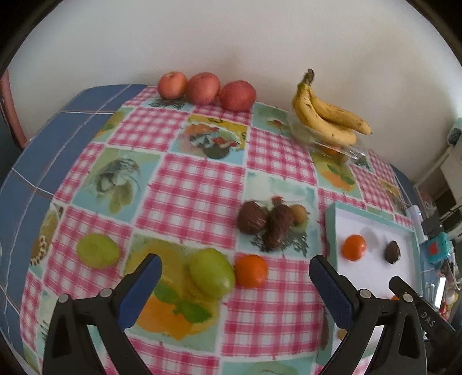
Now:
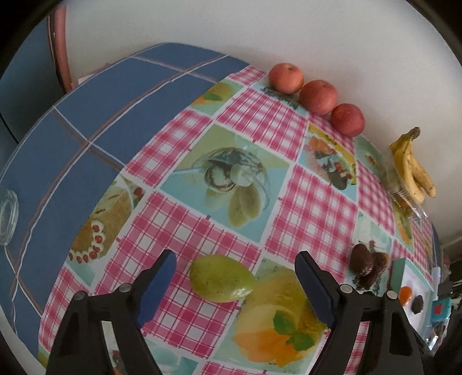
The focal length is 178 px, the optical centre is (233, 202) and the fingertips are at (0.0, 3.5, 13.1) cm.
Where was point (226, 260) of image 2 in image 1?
[99, 237]
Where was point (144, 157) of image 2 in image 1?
[63, 186]
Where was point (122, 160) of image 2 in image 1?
[52, 192]
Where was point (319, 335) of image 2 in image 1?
[216, 306]
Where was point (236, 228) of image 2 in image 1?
[113, 215]
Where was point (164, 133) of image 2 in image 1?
[75, 166]
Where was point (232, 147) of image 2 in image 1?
[115, 160]
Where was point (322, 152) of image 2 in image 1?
[199, 134]
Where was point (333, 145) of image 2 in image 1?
[216, 124]
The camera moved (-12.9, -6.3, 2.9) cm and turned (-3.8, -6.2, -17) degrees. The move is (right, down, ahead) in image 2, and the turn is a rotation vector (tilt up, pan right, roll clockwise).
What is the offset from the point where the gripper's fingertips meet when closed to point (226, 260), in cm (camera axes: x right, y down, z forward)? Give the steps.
Same point in image 1: (99, 237)
Lens distortion: too large to triangulate
Estimated depth ≈ 13.1 cm
Right of the camera = (x − centre x) × depth / focal length = (226 − 233) × 13.1 / 178 = -0.5 cm
Down from the camera = (y − centre y) × depth / focal length = (260 − 202) × 13.1 / 178 = 4.3 cm
From the fingertips = (right, down, depth) − fingertips = (-0.5, 4.3, 13.1) − (0.0, 3.5, 13.1) = (-0.5, 0.8, 0.0) cm
Between the fingers? yes
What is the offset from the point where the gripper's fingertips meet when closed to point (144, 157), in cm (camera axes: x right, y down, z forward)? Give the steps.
Same point in image 1: (63, 186)
Lens distortion: too large to triangulate
Estimated depth ≈ 17.8 cm
Right of the camera ≈ -10.2 cm
Down from the camera ≈ -5.2 cm
From the fingertips = (right, down, depth) − fingertips = (-10.2, -5.2, 17.8) − (0.0, 3.5, 13.1) = (-10.2, -8.7, 4.7) cm
Between the fingers? no
